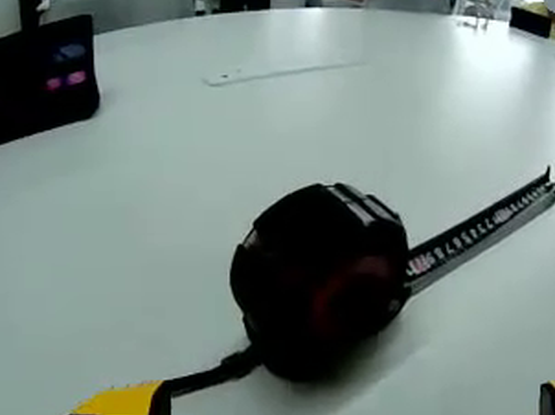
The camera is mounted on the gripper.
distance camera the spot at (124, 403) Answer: The spot at (124, 403) sits about 9.8 cm away.
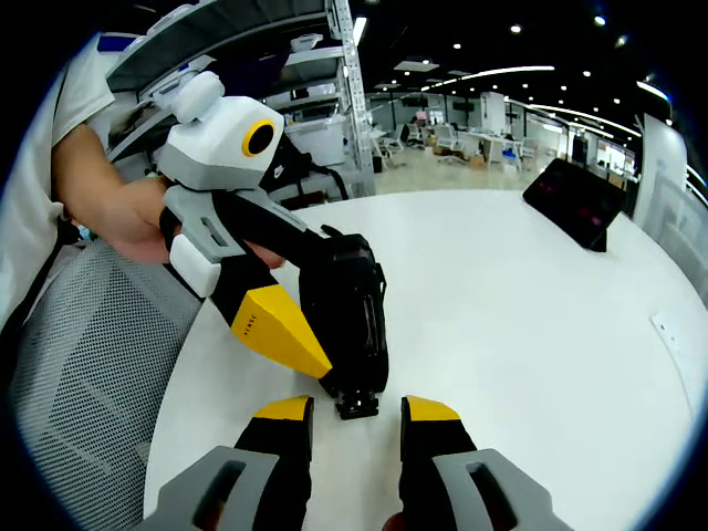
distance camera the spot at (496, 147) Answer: The spot at (496, 147) sits about 324.5 cm away.
